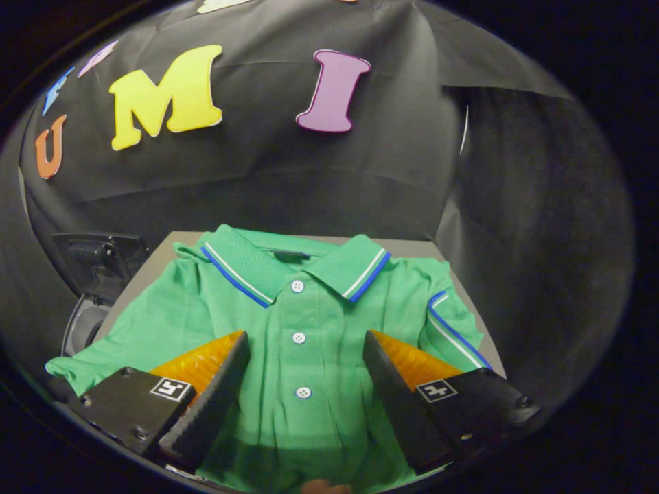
Prompt: depth check: the spot at 384,151 beyond the green short-sleeved polo shirt near 305,356? Reply YES or NO.
Response: YES

Prompt: what depth is the spot at 313,153 at
Tell me briefly.
Response: The depth of the spot at 313,153 is 0.533 meters.

Prompt: Are the camera and the spot at 168,331 separated by more than 0.27 meters? Reply YES or NO.
Response: NO

Prompt: Say which is nearer to the lens: the spot at 474,218 or the spot at 451,219. Use a full sentence.
Response: Of the spot at 474,218 and the spot at 451,219, the shallower in depth is the spot at 474,218.

Prompt: Given the spot at 431,389 and the spot at 301,137, return the one closer to the camera. Use a full sentence.
Response: Between the spot at 431,389 and the spot at 301,137, the one closer to the camera is the spot at 431,389.

Prompt: Please determine how far apart the green short-sleeved polo shirt near 305,356 and the spot at 384,151 are. Use a full sentence.
Response: As the crow flies, the green short-sleeved polo shirt near 305,356 to the spot at 384,151 is 0.591 meters.

